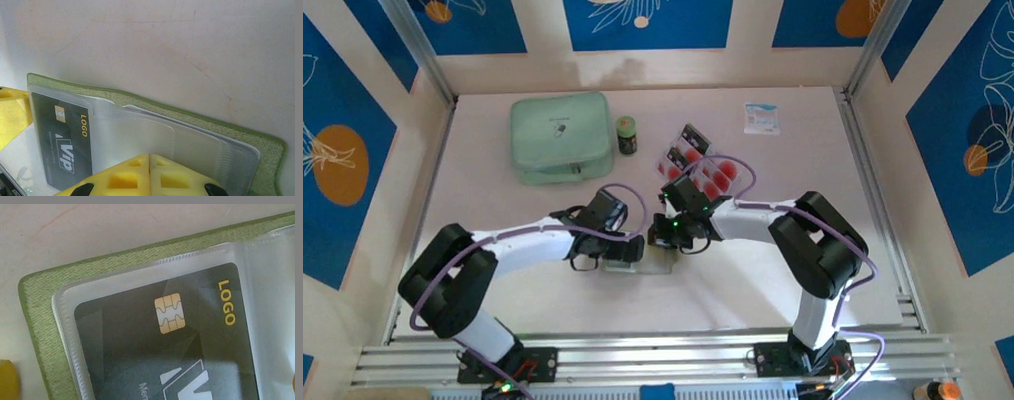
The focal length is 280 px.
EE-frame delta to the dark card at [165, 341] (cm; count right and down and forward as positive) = (0.3, -1.6, -0.2)
